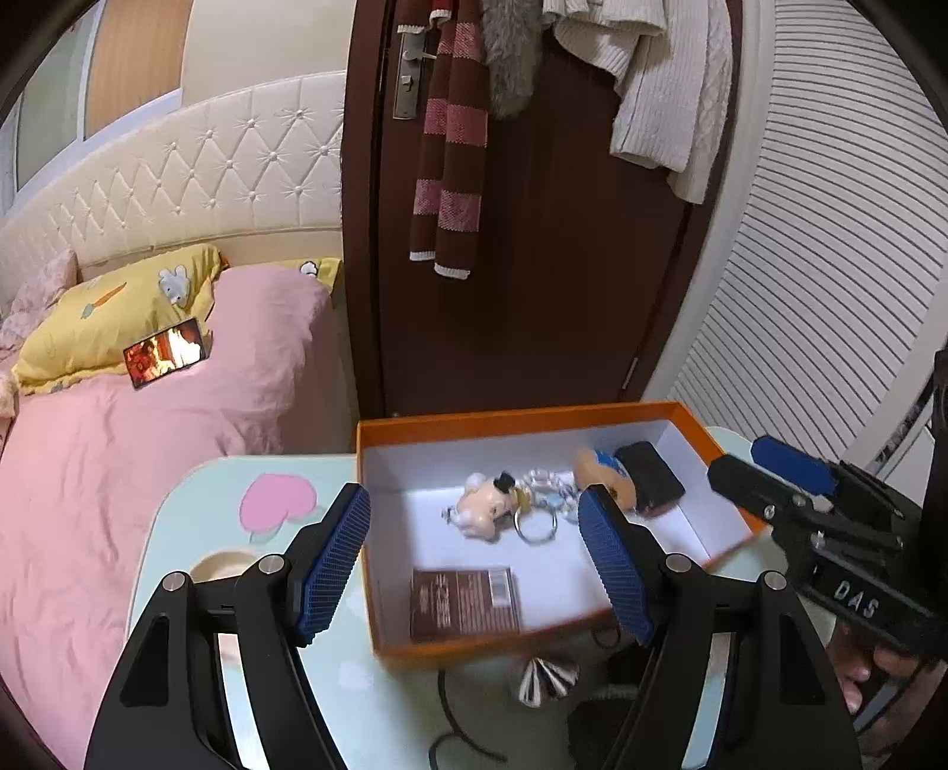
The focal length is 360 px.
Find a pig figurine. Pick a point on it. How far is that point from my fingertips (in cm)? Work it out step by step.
Where the fingertips would meet: pixel (469, 490), depth: about 13.1 cm
Pig figurine: pixel (485, 501), depth: about 21.0 cm
Ahead = object depth - fingertip depth = 21.0 - 13.1 = 7.9 cm
Right of the fingertips: about 0.9 cm
Down from the fingertips: about 2.8 cm
Straight-line distance = sqrt(ahead^2 + right^2 + down^2) = sqrt(7.9^2 + 0.9^2 + 2.8^2) = 8.4 cm
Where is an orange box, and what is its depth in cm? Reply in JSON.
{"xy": [416, 464], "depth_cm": 22.1}
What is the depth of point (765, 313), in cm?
54.5
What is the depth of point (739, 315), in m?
0.628
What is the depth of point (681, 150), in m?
0.466
